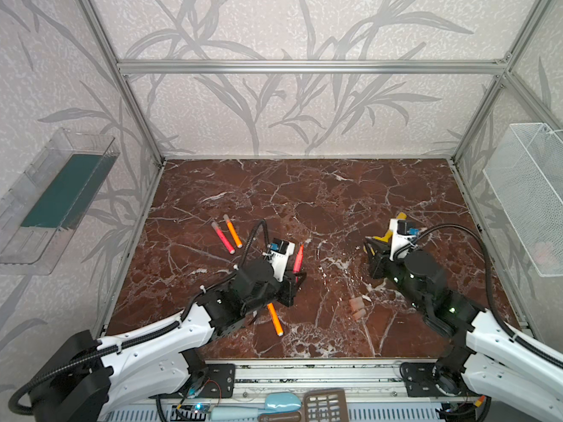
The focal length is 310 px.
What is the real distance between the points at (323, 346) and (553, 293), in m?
0.62
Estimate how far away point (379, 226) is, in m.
1.04
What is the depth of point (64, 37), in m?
0.78
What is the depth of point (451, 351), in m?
0.68
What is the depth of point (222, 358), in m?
0.79
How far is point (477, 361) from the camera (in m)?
0.64
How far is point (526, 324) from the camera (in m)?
0.86
